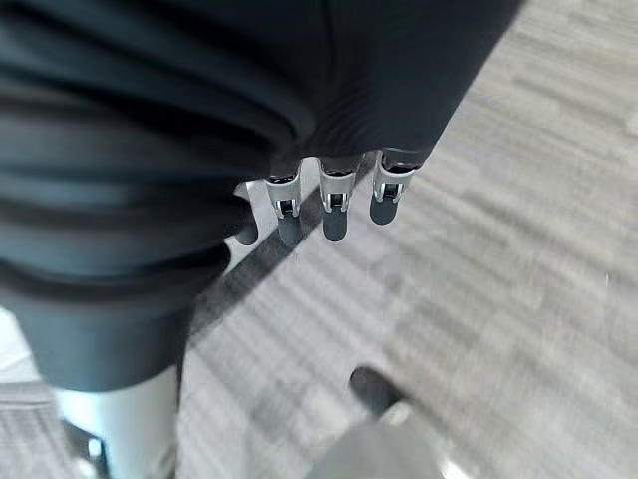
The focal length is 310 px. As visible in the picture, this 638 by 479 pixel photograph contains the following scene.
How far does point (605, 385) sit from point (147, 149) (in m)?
0.765

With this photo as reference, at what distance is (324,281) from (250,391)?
25.9 centimetres

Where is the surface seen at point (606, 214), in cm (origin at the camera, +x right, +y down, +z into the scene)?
(60.9, -8.3, 63.1)

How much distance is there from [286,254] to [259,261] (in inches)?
2.45

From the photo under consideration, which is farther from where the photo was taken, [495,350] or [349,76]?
[495,350]

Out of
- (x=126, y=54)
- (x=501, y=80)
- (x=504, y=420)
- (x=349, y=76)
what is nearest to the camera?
(x=126, y=54)

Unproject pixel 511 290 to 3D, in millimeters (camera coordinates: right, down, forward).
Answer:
(398, 68, 605)

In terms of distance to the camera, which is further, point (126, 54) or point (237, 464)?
point (237, 464)

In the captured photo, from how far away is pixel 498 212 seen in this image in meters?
0.660

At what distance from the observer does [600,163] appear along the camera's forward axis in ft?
2.194

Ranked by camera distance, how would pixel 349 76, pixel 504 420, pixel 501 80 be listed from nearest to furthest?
pixel 349 76 < pixel 504 420 < pixel 501 80

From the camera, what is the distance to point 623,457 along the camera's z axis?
1.629 ft

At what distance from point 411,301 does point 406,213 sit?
0.195 m

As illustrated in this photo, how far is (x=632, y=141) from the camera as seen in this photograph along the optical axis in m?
0.676

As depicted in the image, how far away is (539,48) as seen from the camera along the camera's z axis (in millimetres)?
790

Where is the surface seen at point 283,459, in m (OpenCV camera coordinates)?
(-0.037, 0.366, 0.567)

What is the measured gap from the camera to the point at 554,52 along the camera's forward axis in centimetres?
78.0

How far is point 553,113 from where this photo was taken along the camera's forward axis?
723 mm

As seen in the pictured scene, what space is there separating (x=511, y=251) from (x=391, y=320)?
278 millimetres

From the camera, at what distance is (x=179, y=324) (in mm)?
62

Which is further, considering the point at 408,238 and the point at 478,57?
the point at 408,238

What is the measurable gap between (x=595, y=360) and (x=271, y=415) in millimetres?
585

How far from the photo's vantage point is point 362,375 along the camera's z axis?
1.938 feet
